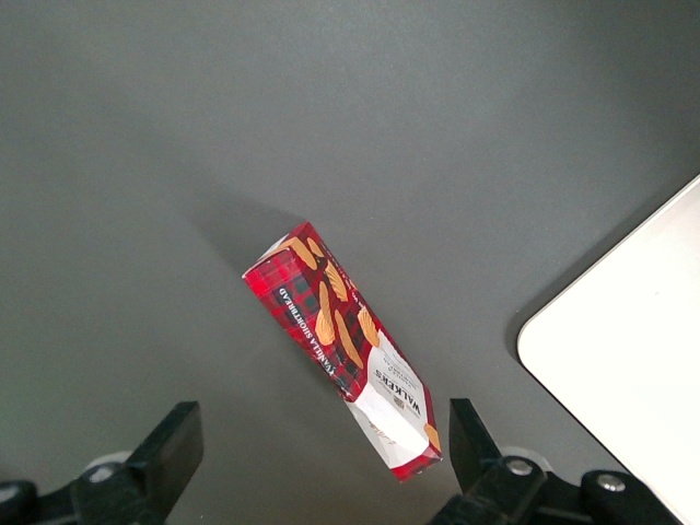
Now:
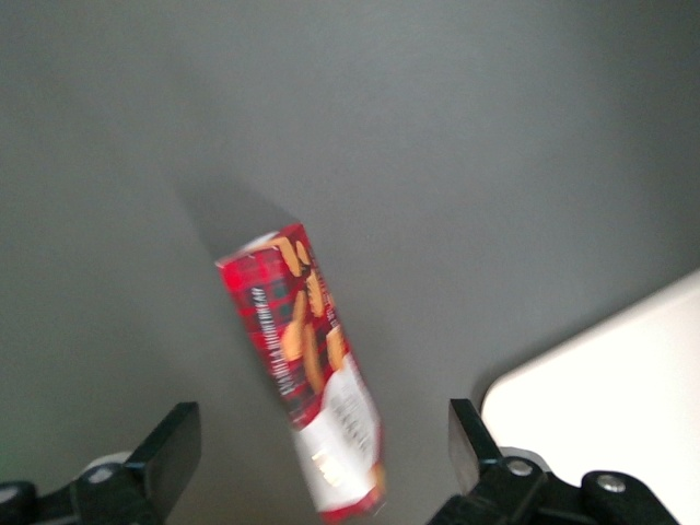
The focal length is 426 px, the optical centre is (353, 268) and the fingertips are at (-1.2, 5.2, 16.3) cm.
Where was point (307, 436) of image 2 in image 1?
[362, 405]
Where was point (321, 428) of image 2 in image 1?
[372, 396]
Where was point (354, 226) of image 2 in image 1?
[354, 209]
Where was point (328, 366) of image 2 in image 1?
[365, 343]
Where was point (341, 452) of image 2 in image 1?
[397, 413]
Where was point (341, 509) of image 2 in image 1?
[408, 463]
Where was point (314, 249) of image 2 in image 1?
[325, 242]
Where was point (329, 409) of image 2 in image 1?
[376, 379]
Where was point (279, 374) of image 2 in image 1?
[322, 358]
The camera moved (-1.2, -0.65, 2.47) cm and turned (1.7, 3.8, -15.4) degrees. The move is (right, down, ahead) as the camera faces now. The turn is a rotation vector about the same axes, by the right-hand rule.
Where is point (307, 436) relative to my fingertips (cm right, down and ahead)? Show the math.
Match in image 1: (362, 405)
Lens distortion: small
With the camera's turn undone = (362, 405) rotated by (-1.7, -3.8, 15.4) degrees = (295, 413)
Disparity in y = 413 - 436 = -23 px
Pixels from centre = 413 - 268 = 145 px
Depth = (focal length * move down - pixels from centre * move ahead) / disparity = (426 * (-0.65) - 145 * 2.47) / (-23) = (-276.9 - 358.15) / (-23) = -635.05 / (-23) = 27.6 cm
Right of the camera = (x - centre x) * depth / focal length = (307 - 353) * 27.6 / 426 = -3.0 cm
Down from the camera = (y - centre y) * depth / focal length = (436 - 268) * 27.6 / 426 = 10.9 cm
Offset = (right, down, depth) - fingertips = (-3.0, 10.9, 27.6) - (-1.2, 5.2, 16.3) = (-1.8, 5.7, 11.3) cm
Between the fingers? no
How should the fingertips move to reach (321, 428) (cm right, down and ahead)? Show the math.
Match in image 1: (372, 396)
Lens distortion: small
With the camera's turn undone = (372, 396) rotated by (-1.7, -3.8, 15.4) degrees = (307, 407)
Disparity in y = 407 - 428 = -21 px
Pixels from centre = 407 - 268 = 139 px
Depth = (focal length * move down - pixels from centre * move ahead) / disparity = (426 * (-0.65) - 139 * 2.47) / (-21) = (-276.9 - 343.33) / (-21) = -620.23 / (-21) = 29.5 cm
Right of the camera = (x - centre x) * depth / focal length = (321 - 353) * 29.5 / 426 = -2.2 cm
Down from the camera = (y - centre y) * depth / focal length = (428 - 268) * 29.5 / 426 = 11.1 cm
Offset = (right, down, depth) - fingertips = (-2.2, 11.1, 29.5) - (-1.2, 5.2, 16.3) = (-1.0, 5.9, 13.2) cm
Between the fingers? no
